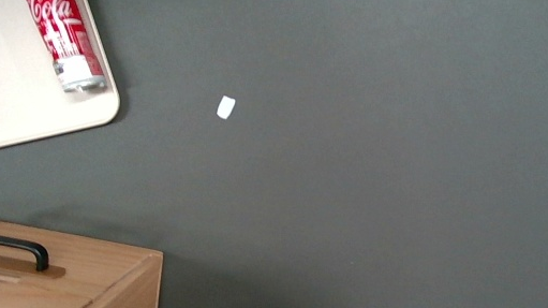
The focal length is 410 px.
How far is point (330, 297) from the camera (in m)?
0.640
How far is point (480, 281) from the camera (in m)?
0.639
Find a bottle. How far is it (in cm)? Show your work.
Position in the image: (60, 20)
Edge pixels: (36, 27), (79, 9)
Size in the image = √((79 - 36)² + (27 - 9)²) = 47 px
True size ≈ 5.4 cm
Depth = focal length × true size / size in the image = 410 × 5.4 / 47 = 47.1 cm
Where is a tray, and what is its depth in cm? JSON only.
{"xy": [19, 88], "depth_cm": 55.3}
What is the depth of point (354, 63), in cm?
55.8
